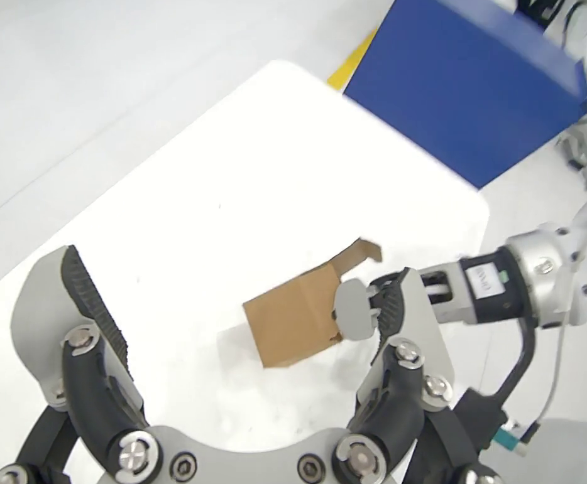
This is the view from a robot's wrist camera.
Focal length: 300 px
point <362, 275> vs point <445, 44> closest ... point <362, 275>
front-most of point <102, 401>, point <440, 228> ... point <102, 401>
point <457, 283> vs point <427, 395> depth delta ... 6.8 inches
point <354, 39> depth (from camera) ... 88.7 inches
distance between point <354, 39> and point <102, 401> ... 105.8 inches
